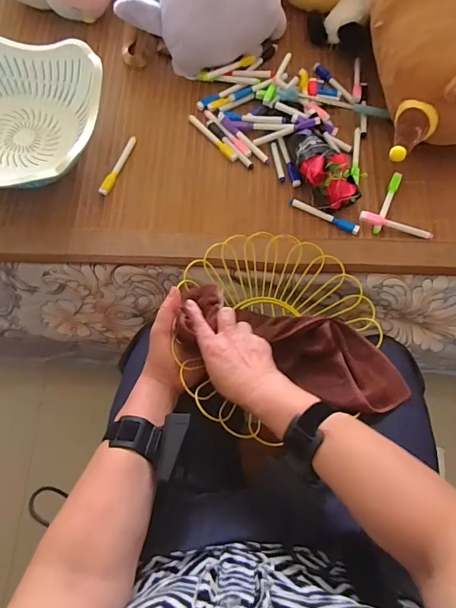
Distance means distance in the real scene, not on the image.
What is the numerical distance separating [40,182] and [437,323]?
648 mm

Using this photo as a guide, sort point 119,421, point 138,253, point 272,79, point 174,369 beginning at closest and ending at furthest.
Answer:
point 119,421, point 174,369, point 138,253, point 272,79

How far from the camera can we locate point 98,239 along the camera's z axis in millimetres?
587

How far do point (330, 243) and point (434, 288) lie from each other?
0.565 ft

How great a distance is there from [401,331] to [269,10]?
1.877ft

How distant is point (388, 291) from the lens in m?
0.602

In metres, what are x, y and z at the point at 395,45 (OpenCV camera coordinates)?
(0.244, -0.377, 0.570)

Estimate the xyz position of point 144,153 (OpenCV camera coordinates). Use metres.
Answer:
(-0.137, -0.246, 0.637)

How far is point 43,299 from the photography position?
2.084ft

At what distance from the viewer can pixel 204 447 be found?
1.775 feet

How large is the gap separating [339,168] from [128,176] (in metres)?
0.326

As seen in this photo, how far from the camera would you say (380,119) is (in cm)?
66.5

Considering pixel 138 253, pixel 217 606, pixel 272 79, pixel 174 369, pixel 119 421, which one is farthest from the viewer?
pixel 272 79

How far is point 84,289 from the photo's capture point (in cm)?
62.6

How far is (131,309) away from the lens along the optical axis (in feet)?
2.107

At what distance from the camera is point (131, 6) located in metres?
0.623

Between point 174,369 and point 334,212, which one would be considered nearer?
point 174,369

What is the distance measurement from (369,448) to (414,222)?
0.401 meters

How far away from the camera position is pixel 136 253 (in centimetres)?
58.6

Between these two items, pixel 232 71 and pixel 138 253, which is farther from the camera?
pixel 232 71

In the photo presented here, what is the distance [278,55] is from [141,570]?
810mm

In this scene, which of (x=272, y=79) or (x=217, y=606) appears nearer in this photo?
(x=217, y=606)

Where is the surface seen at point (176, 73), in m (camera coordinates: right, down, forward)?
(-0.090, -0.405, 0.687)
